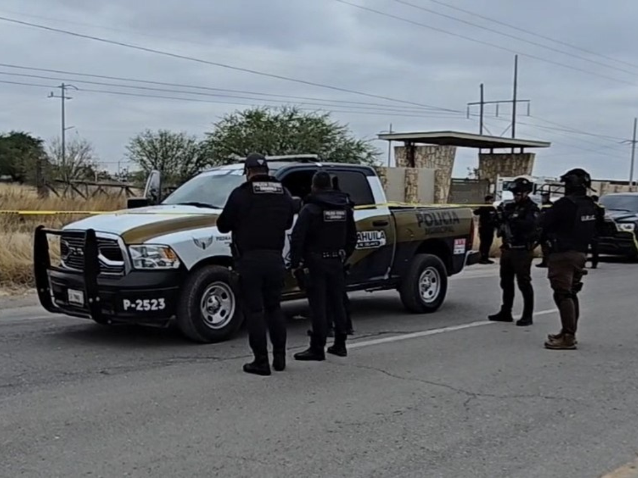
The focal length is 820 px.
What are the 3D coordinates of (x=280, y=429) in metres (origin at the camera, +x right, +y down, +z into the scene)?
(-0.25, 1.27, 5.48)

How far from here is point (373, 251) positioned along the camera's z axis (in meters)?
9.90

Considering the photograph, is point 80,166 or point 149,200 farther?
point 80,166

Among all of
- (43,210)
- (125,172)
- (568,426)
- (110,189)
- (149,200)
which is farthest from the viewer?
(125,172)

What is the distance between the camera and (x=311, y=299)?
7.56 metres

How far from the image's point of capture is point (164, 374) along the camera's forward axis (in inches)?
274

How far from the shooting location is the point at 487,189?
42.7 metres

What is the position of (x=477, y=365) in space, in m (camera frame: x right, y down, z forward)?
(1.47, 1.18, 7.60)

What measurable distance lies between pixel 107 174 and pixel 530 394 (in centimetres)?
4556

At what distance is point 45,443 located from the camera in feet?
16.7

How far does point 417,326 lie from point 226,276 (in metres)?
2.64

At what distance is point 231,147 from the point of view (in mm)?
43003

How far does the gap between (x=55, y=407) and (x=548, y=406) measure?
3626 millimetres

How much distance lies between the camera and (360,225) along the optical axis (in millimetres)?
9690

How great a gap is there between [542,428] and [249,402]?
2.11 meters

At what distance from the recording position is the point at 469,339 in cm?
900

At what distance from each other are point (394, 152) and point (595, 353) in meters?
36.9

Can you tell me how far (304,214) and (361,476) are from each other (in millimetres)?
3237

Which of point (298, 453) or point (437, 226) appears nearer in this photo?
point (298, 453)

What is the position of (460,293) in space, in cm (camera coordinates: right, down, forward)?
(227, 87, 1323)

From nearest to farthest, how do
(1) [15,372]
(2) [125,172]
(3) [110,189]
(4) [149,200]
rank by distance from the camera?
(1) [15,372] < (4) [149,200] < (3) [110,189] < (2) [125,172]

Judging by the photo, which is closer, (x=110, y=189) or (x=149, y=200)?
(x=149, y=200)

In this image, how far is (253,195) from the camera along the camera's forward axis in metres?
6.89
